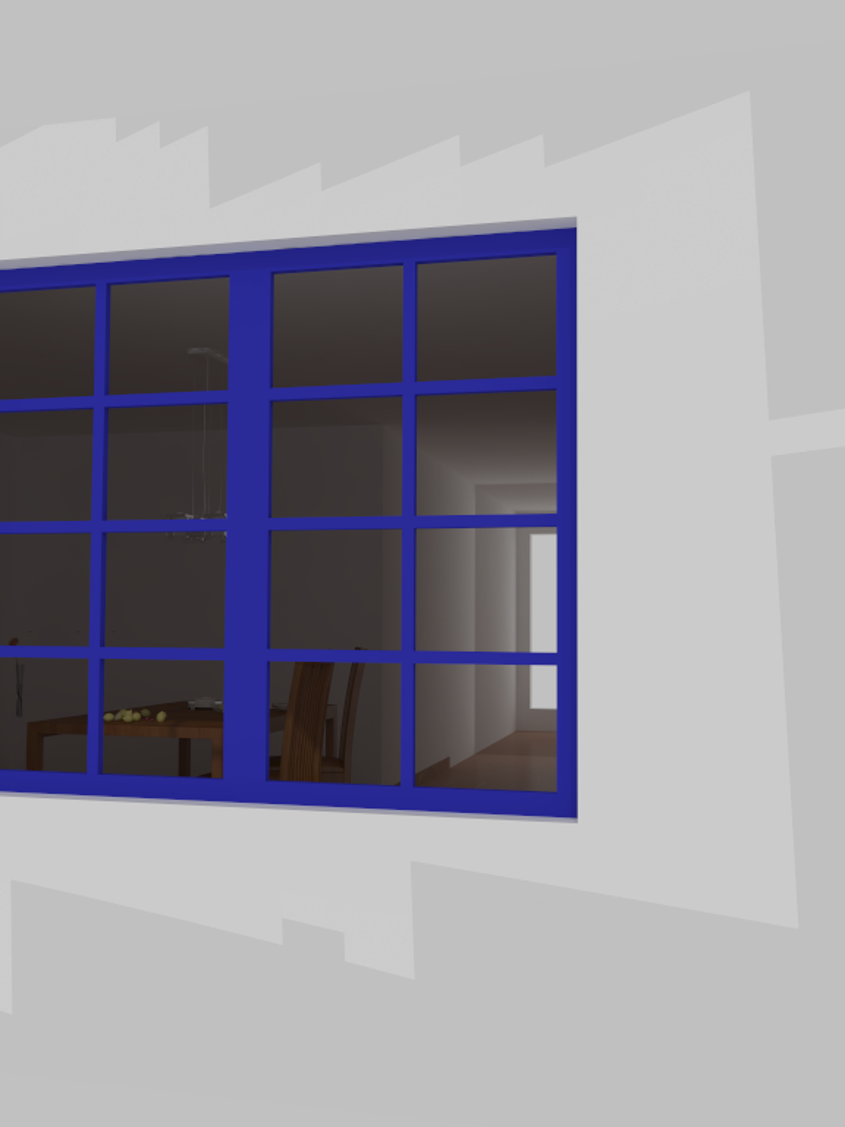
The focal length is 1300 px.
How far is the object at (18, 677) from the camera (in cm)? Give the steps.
Edge pixels: (14, 637), (22, 715)
Physical span ≈ 36.1 cm
Span in pixels = √((22 - 14)² + (715 - 637)²) = 78 px
Depth = focal length · physical span / span in pixels = 1300 · 36.1 / 78 = 601.7 cm
